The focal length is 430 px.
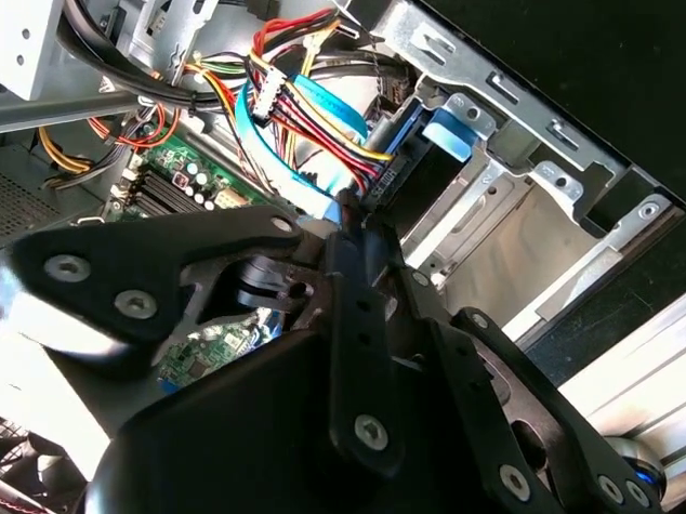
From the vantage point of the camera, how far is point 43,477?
30.0 cm

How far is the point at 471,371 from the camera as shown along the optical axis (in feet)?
0.29

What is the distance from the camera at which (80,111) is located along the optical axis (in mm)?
232

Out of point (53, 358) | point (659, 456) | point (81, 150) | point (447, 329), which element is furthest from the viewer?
point (659, 456)

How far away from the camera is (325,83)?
11.22 inches

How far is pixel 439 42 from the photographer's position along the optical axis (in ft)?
0.38

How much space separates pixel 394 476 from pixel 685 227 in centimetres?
11.3

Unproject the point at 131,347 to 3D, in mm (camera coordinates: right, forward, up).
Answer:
(-33, 66, -14)

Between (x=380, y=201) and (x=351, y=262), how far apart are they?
0.04m

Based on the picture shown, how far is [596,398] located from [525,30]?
0.34 m

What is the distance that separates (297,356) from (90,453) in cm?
3.6

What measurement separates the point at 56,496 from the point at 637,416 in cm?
44.3

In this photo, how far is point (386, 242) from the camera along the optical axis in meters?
0.14

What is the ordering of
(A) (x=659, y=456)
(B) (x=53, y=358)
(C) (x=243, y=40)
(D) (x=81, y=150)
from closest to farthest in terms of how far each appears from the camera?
(B) (x=53, y=358) → (C) (x=243, y=40) → (D) (x=81, y=150) → (A) (x=659, y=456)

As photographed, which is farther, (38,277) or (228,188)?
(228,188)

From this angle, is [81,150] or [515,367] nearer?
[515,367]

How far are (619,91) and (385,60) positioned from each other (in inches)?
5.20

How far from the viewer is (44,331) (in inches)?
2.58

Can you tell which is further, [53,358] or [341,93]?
[341,93]

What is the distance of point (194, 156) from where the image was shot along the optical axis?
309 mm

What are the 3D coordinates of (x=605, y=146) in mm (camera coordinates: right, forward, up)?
(74, 120, 31)

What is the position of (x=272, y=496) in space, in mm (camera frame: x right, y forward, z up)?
(-10, 58, -33)

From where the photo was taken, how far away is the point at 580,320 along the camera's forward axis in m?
0.14
